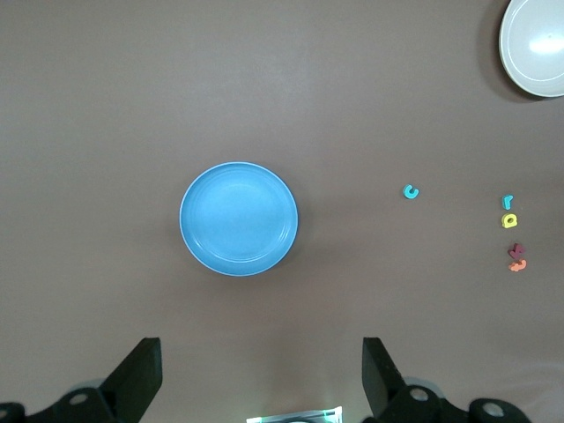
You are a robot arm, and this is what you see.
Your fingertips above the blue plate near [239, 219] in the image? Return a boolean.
false
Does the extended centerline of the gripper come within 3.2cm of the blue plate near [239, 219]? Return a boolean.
false
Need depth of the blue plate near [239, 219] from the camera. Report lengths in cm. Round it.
60
